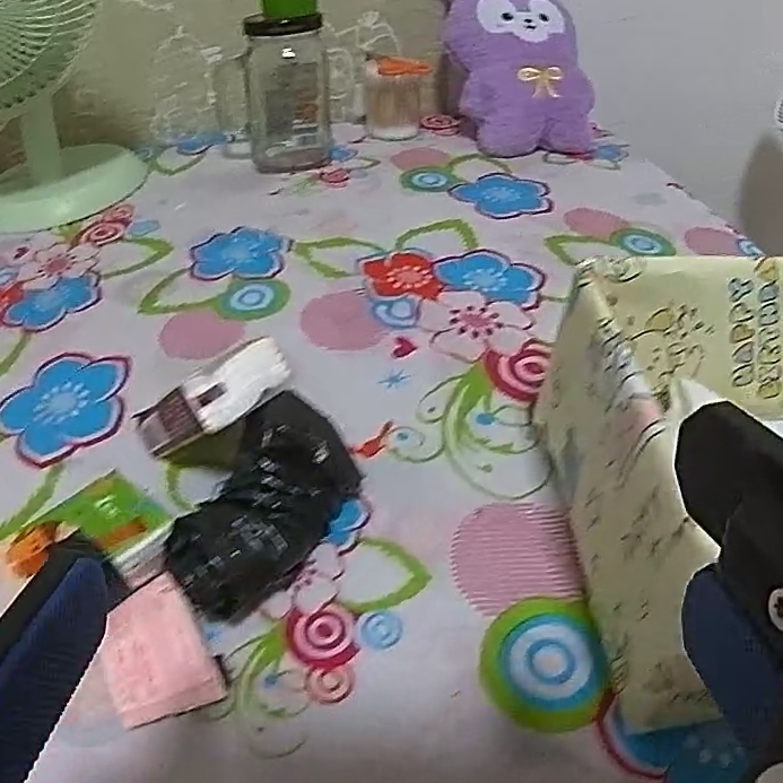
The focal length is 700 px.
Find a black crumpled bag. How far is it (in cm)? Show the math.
Pixel: (260, 507)
Endpoints: (222, 483), (311, 553)
Apparent size = √((311 − 222)² + (553 − 483)²) = 113 px
Actual size ≈ 4.4 cm
Depth = focal length × actual size ÷ apparent size = 700 × 4.4 ÷ 113 = 27.3 cm
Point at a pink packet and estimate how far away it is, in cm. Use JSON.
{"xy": [157, 660], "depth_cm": 22.1}
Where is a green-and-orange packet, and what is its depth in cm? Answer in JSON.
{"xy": [89, 516], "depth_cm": 24.6}
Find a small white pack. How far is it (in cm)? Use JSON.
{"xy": [214, 392], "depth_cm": 26.9}
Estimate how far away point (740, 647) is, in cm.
6.7
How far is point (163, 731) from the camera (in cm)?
20.8
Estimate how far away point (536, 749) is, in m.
0.20
